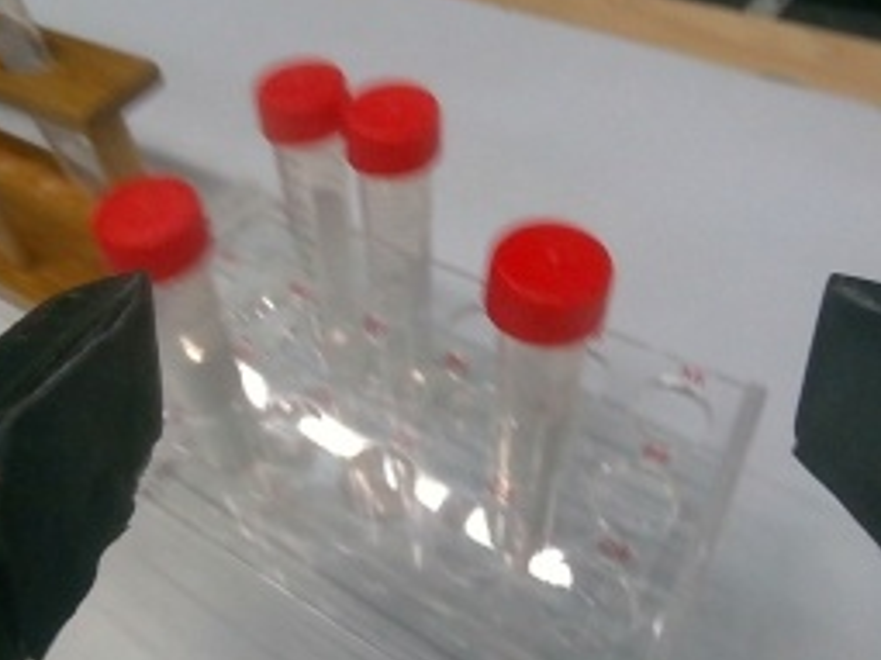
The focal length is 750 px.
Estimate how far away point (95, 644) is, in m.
0.208
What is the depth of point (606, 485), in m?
0.158
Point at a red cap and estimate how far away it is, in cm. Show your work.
Pixel: (547, 281)
Endpoints: (488, 283), (609, 283)
Apparent size = 609 − 488 = 121 px
Real size ≈ 1.9 cm
Distance = focal length × real size / apparent size = 750 × 1.9 / 121 = 11.8 cm
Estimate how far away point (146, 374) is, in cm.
8.5
